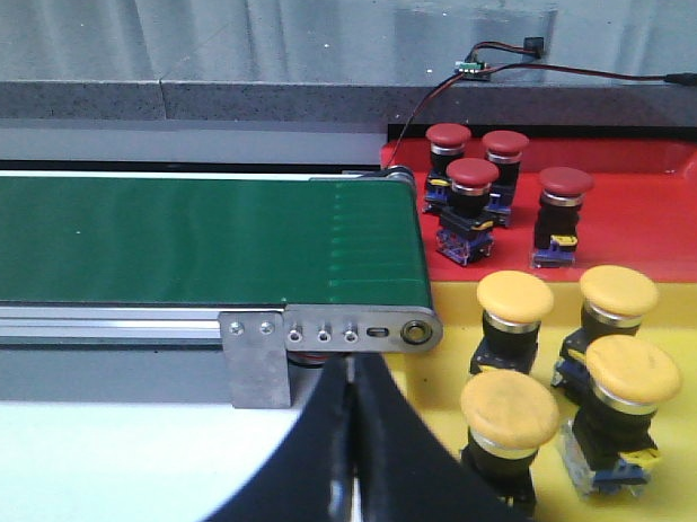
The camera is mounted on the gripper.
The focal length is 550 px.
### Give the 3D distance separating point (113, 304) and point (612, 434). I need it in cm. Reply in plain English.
Roughly 24.6cm.

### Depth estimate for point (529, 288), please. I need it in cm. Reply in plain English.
Point (529, 288) sits about 28.6cm away.

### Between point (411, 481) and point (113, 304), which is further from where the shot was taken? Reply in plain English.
The more distant is point (113, 304).

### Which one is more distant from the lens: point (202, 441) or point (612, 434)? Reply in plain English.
Farther: point (202, 441)

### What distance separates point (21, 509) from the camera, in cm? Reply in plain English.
Estimated at 26.9cm.

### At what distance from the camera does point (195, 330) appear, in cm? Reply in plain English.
Roughly 29.3cm from the viewpoint.

